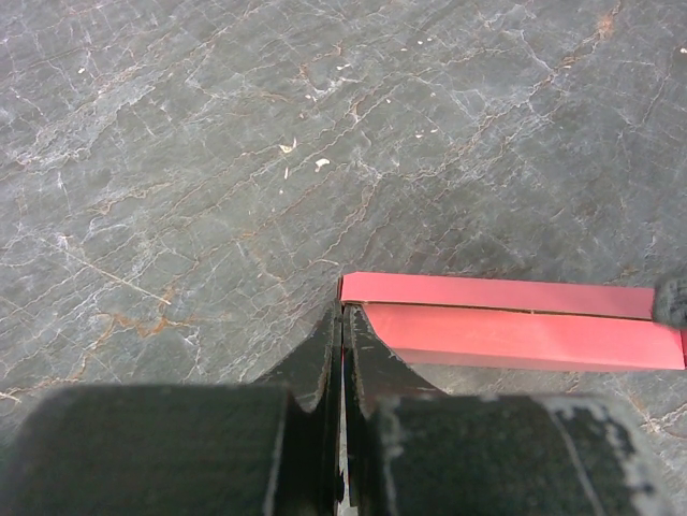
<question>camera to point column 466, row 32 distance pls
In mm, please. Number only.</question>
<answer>296</answer>
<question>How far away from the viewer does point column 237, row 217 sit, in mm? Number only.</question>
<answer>251</answer>
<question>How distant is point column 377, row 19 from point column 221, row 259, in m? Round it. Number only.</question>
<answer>0.20</answer>
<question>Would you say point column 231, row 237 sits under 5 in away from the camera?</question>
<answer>No</answer>
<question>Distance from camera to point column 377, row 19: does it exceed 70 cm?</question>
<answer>No</answer>
